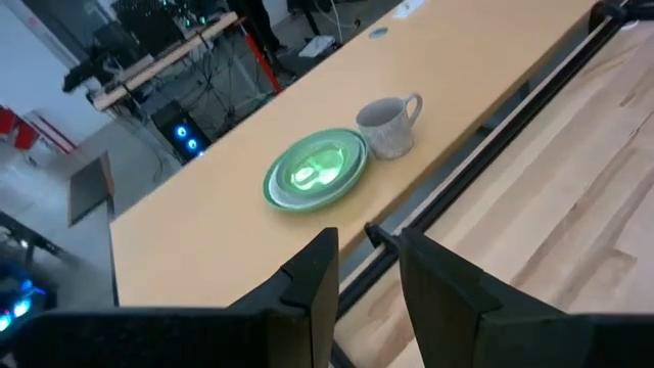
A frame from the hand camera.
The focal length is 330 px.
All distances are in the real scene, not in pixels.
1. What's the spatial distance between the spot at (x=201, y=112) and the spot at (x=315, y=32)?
Around 1.39 m, point to point.
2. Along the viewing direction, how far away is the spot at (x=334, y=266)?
0.09 m, roughly.
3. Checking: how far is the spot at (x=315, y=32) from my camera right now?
About 3.33 m.
